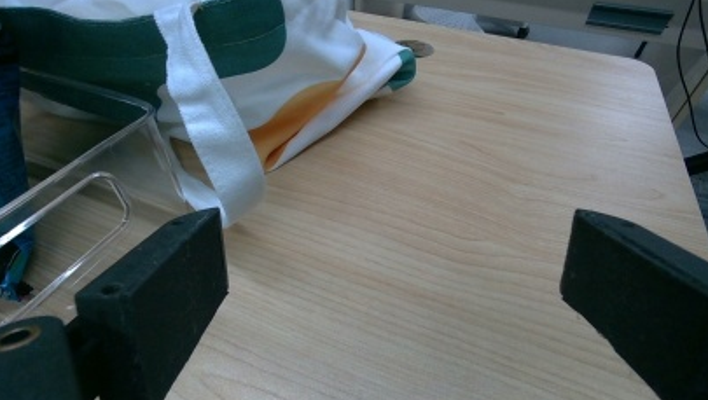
The camera sees the point at [577, 234] at a depth of 90mm.
The camera is separated from the point at [640, 362] by 74mm.
The point at [623, 117] appears at a camera distance of 325mm.
The nearer to the camera, of the point at [165, 219] and the point at [280, 329], is the point at [280, 329].
